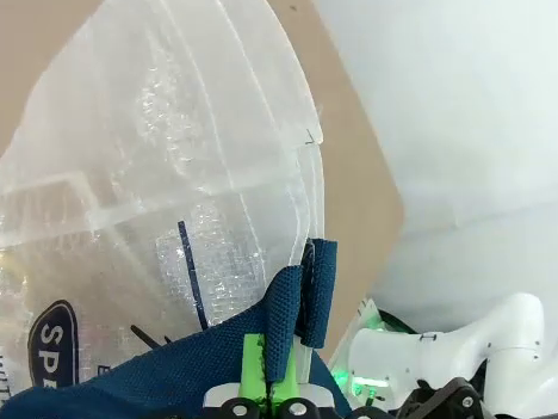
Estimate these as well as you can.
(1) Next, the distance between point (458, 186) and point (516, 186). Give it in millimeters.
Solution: 171 millimeters
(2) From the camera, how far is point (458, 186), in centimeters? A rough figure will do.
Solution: 116 centimeters
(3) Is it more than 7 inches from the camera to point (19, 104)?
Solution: yes
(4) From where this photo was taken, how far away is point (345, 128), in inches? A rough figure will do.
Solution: 28 inches
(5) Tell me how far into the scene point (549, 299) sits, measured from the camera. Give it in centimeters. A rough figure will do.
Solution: 121 centimeters
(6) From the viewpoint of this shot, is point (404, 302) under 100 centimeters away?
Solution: no
